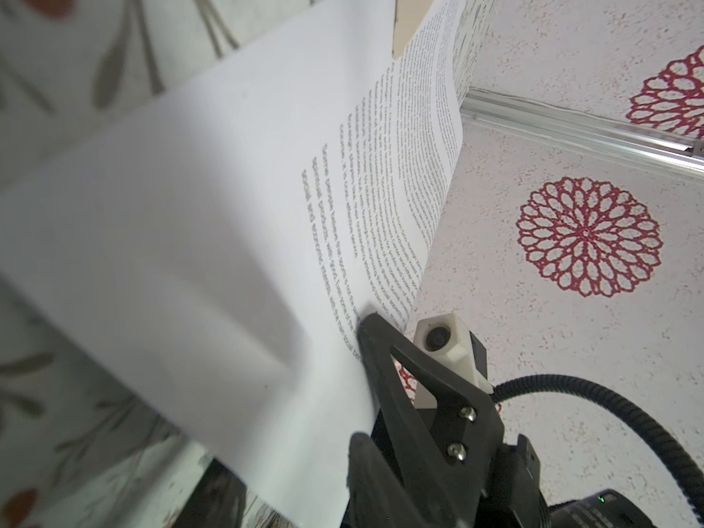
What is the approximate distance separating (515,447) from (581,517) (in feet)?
0.246

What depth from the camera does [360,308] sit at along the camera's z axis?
149 mm

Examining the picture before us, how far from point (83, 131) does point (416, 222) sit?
0.184 m

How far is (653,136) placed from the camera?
62.8 cm

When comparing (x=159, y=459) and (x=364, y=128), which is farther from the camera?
(x=364, y=128)

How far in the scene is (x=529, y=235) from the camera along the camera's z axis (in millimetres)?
619

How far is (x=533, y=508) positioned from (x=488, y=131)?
669 mm

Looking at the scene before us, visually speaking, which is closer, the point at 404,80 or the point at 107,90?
the point at 107,90

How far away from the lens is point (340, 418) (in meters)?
0.135

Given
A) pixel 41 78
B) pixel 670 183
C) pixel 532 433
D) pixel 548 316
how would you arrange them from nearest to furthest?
1. pixel 41 78
2. pixel 532 433
3. pixel 548 316
4. pixel 670 183

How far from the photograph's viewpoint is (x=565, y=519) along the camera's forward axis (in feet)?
0.648

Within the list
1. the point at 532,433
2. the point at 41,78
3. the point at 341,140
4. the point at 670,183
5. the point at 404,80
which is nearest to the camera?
the point at 41,78

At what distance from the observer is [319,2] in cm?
6.7

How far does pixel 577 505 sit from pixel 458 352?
0.097 metres

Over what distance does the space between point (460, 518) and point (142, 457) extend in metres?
0.114

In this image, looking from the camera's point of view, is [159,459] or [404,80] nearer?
[159,459]

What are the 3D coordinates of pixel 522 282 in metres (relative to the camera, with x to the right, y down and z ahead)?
(0.280, 0.030, 0.593)

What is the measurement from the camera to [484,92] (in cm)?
67.7

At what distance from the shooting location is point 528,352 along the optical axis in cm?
55.8

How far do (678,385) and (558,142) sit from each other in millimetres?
402

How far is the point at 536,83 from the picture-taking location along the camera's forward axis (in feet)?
2.079

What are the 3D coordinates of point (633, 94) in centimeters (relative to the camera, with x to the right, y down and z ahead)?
(44.0, -25.3, 59.6)

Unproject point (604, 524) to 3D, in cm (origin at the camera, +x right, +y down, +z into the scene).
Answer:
(13.0, 12.7, 19.0)
